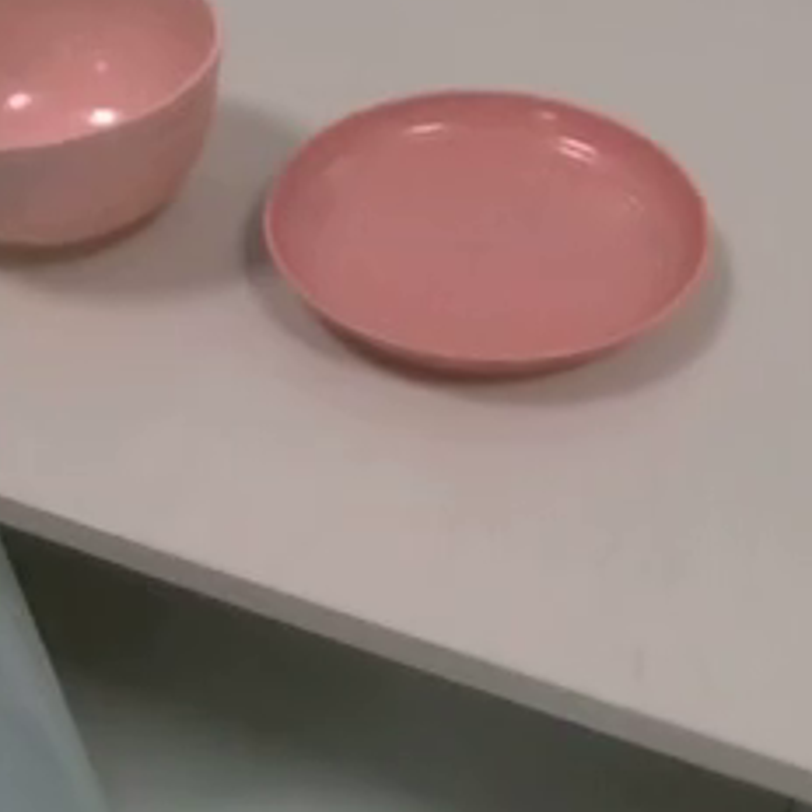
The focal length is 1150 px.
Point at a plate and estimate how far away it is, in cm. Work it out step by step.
Pixel: (481, 222)
Endpoints: (264, 234), (708, 234)
Size in the image = 708 − 264 = 444 px
Actual size ≈ 18.6 cm
Distance from the camera = focal length × actual size / size in the image = 1150 × 18.6 / 444 = 48.2 cm
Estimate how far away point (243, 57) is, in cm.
61.5
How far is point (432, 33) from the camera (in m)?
0.645
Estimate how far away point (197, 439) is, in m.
0.425
